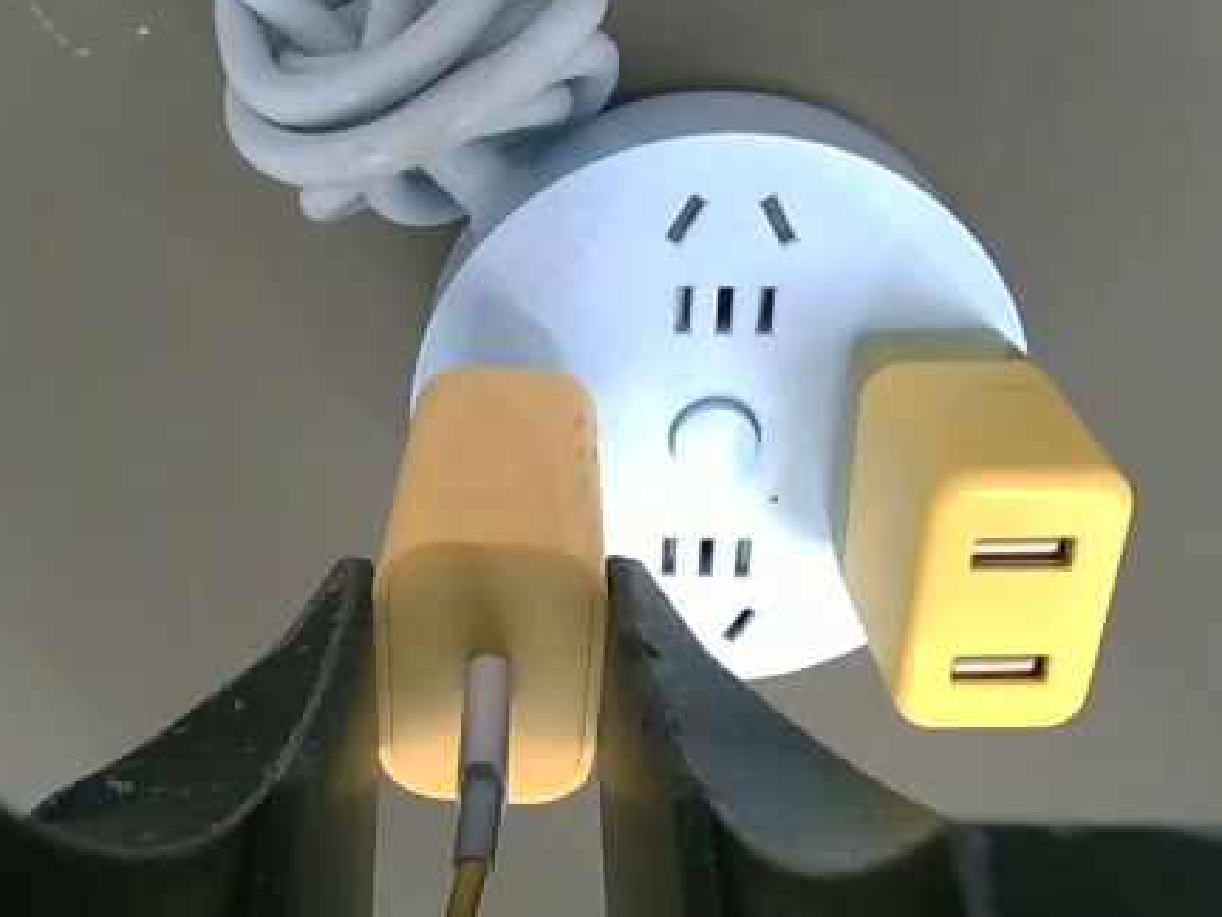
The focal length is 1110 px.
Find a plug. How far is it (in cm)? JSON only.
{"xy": [991, 510], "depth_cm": 13.3}
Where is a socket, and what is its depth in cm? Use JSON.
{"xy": [702, 256], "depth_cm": 16.6}
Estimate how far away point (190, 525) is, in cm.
23.0
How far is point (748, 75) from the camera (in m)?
0.18
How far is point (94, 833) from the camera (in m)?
0.06
